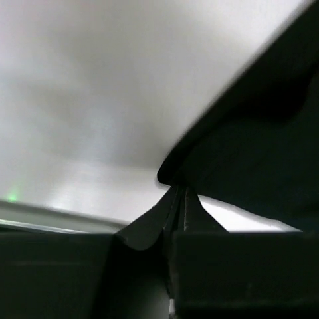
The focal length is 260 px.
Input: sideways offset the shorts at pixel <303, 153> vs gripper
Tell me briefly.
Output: Best guess: 0.069 m to the right.
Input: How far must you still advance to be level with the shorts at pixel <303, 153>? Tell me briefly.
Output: 0.017 m forward.
